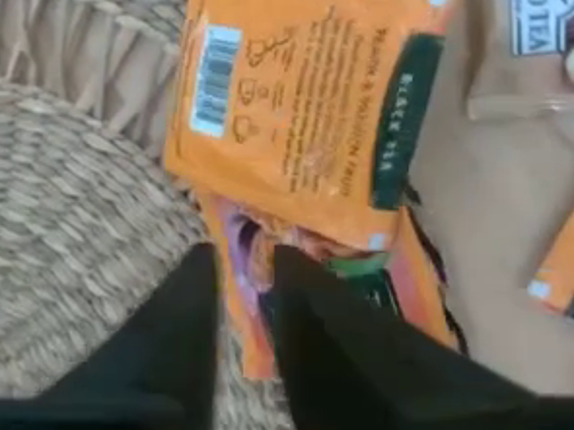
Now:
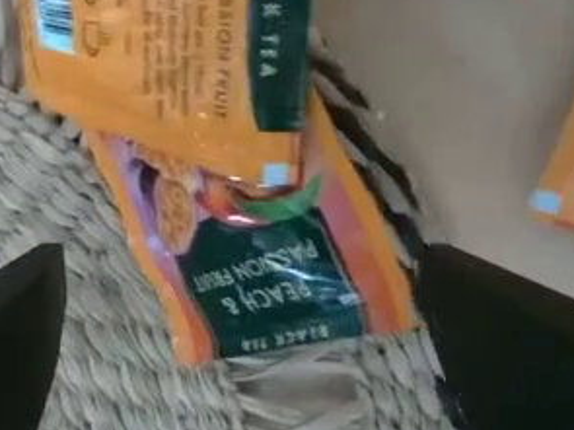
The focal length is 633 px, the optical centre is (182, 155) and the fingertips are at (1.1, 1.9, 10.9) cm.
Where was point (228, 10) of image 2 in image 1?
[362, 123]
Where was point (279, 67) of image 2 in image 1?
[394, 165]
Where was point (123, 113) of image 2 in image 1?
[253, 183]
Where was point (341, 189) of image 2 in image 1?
[407, 259]
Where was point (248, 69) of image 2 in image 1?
[371, 164]
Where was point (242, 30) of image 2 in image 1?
[371, 137]
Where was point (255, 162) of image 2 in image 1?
[365, 230]
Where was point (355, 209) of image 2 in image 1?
[416, 274]
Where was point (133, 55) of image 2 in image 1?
[276, 144]
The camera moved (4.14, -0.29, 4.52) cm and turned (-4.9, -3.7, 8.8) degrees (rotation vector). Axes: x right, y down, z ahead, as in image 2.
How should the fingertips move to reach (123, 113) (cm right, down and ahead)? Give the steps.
In image 1: (253, 183)
Lens distortion: small
With the camera's turn undone = (253, 183) rotated by (4.9, 3.7, -8.8) degrees = (294, 115)
Disparity in x = 294 - 123 = 171 px
Pixels from centre = 294 - 182 = 112 px
Depth = (focal length × move right - pixels from centre × move ahead) / disparity = (633 × 4.14 - 112 × 4.52) / 171 = (2620.62 - 506.24) / 171 = 2114.38 / 171 = 12.4 cm
Right of the camera = (x - centre x) × depth / focal length = (123 - 182) × 12.4 / 633 = -1.2 cm
Down from the camera = (y - centre y) × depth / focal length = (113 - 155) × 12.4 / 633 = -0.8 cm
Offset = (right, down, depth) - fingertips = (-1.2, -0.8, 12.4) - (1.1, 1.9, 10.9) = (-2.3, -2.7, 1.5) cm
Between the fingers? no
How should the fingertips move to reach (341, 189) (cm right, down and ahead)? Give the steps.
In image 1: (407, 259)
Lens distortion: small
With the camera's turn undone = (407, 259) rotated by (4.9, 3.7, -8.8) degrees = (461, 167)
Disparity in x = 461 - 341 = 120 px
Pixels from centre = 461 - 182 = 279 px
Depth = (focal length × move right - pixels from centre × move ahead) / disparity = (633 × 4.14 - 279 × 4.52) / 120 = (2620.62 - 1261.08) / 120 = 1359.54 / 120 = 11.3 cm
Right of the camera = (x - centre x) × depth / focal length = (341 - 182) × 11.3 / 633 = 2.8 cm
Down from the camera = (y - centre y) × depth / focal length = (189 - 155) × 11.3 / 633 = 0.6 cm
Offset = (right, down, depth) - fingertips = (2.8, 0.6, 11.3) - (1.1, 1.9, 10.9) = (1.7, -1.3, 0.4) cm
Between the fingers? maybe
